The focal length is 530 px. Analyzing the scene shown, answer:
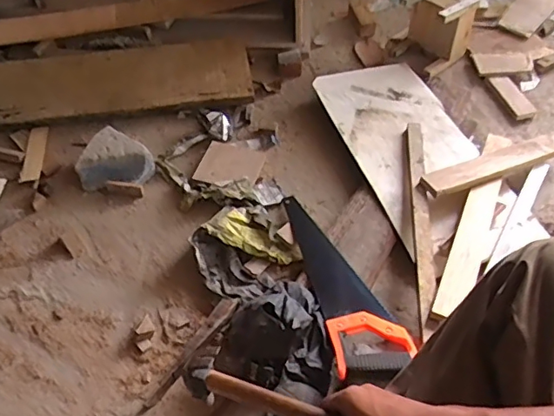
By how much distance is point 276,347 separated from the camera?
735 mm

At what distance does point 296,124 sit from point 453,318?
0.683 metres

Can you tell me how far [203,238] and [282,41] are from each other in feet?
1.972

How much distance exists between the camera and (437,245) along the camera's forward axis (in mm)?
943

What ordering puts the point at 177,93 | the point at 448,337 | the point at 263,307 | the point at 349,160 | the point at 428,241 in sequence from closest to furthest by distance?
the point at 448,337
the point at 263,307
the point at 428,241
the point at 349,160
the point at 177,93

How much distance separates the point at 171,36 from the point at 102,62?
20.1 cm

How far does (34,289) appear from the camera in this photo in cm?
94.1

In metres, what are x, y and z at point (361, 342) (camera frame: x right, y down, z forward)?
(0.134, 0.213, 0.836)

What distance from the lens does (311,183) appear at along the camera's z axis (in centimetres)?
108.0

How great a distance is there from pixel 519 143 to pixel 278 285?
608 mm

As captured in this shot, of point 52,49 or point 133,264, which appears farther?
point 52,49

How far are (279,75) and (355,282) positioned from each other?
2.081ft

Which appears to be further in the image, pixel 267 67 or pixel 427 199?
pixel 267 67

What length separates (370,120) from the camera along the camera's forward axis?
114.4cm

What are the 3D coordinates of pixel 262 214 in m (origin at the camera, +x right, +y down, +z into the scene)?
(-0.028, 0.013, 1.013)

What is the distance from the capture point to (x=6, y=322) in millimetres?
901

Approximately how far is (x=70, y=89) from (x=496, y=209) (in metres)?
0.944

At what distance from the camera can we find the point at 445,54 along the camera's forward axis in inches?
51.56

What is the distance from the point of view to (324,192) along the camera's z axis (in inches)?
41.72

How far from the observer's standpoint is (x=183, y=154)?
112.8cm

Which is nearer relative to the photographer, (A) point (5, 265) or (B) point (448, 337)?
(B) point (448, 337)

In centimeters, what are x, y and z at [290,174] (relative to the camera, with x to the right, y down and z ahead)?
(2.7, -7.0, 110.3)

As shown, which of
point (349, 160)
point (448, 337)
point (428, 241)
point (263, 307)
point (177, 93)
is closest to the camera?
point (448, 337)
